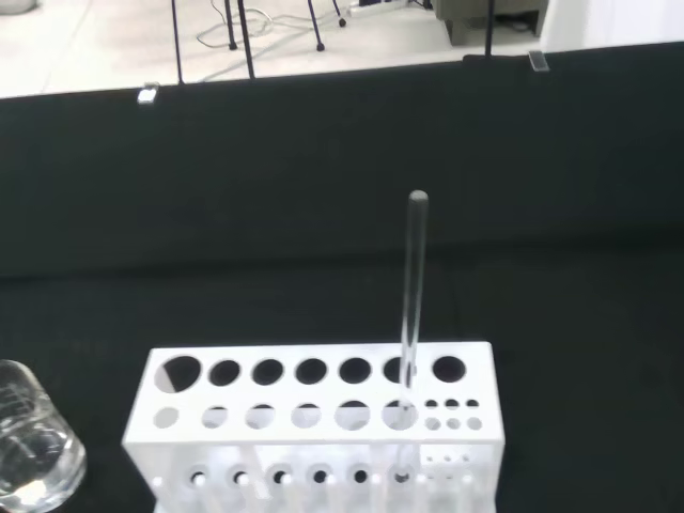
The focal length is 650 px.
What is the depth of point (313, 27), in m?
2.531
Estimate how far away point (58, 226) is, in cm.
68.0
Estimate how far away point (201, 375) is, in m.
0.426
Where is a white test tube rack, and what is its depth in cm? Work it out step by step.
Location: (321, 412)
Edge pixels: (126, 426), (502, 426)
Size in the image = 502 - 126 = 376 px
Actual size ≈ 22.7 cm
Depth = focal length · actual size / size in the image = 650 · 22.7 / 376 = 39.2 cm
